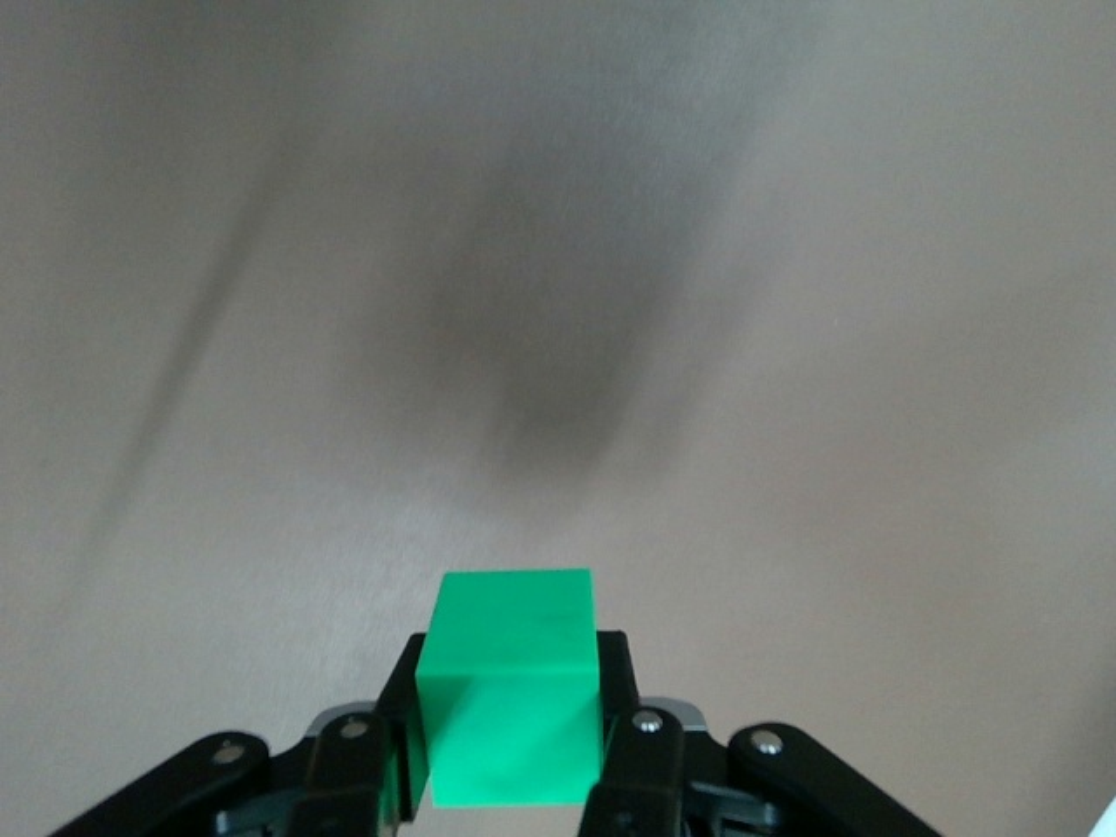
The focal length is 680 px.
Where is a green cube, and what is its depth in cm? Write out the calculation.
Pixel: (510, 663)
Opposite edges: (419, 690), (599, 686)
Apparent size = √((599 − 419)² + (690 − 686)²) = 180 px
Physical size ≈ 3.3 cm
Distance = focal length × physical size / apparent size = 680 × 3.3 / 180 = 12.5 cm
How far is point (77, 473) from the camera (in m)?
0.237
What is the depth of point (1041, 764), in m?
0.290
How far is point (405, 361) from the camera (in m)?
0.245
